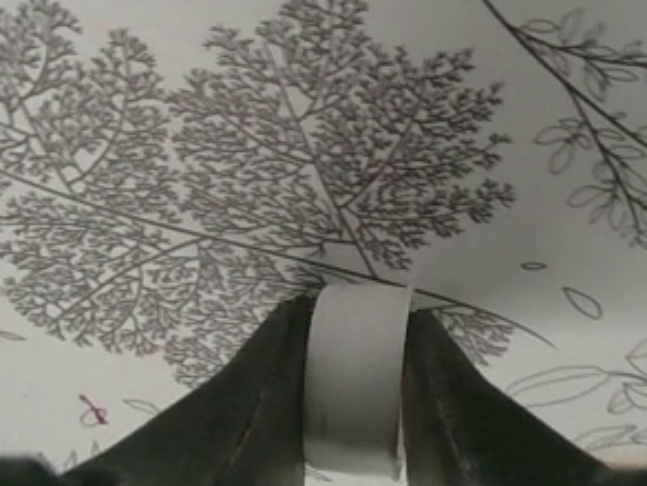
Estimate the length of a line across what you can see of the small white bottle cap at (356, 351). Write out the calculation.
Physical size ~ 3.0 cm
Edges: (349, 471), (361, 286)
Size in the image = sqrt((361 - 349)**2 + (471 - 286)**2) = 185 px
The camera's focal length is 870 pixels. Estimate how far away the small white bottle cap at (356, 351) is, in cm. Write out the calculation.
Depth = focal length * physical size / size in the image = 870 * 3.0 / 185 = 14.1 cm
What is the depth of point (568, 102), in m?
0.124
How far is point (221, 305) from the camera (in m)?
0.155
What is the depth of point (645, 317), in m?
0.145
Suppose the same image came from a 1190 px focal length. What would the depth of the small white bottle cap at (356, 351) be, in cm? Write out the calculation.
Depth = focal length * physical size / size in the image = 1190 * 3.0 / 185 = 19.3 cm
